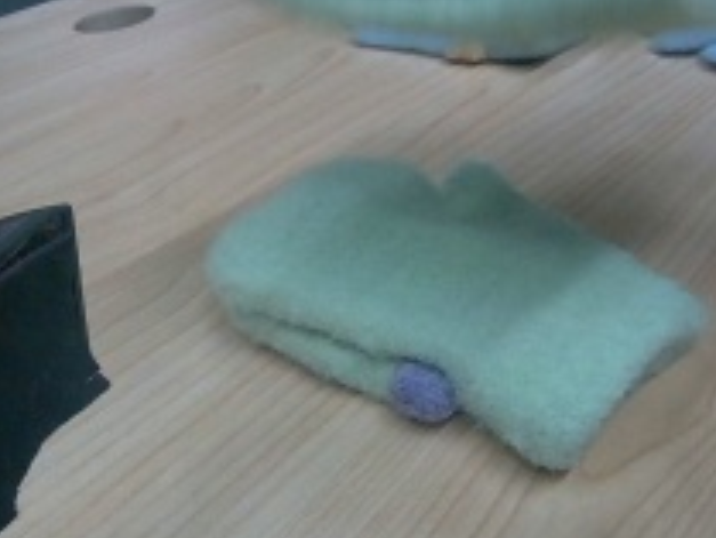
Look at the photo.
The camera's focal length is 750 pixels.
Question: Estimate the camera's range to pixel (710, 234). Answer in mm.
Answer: 212

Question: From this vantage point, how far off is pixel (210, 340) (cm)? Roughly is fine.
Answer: 20

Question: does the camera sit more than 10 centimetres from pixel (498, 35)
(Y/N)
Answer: Y

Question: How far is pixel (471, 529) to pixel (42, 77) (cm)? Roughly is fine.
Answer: 33

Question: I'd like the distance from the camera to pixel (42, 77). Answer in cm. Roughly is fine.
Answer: 38

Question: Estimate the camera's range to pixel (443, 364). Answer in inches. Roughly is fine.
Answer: 6

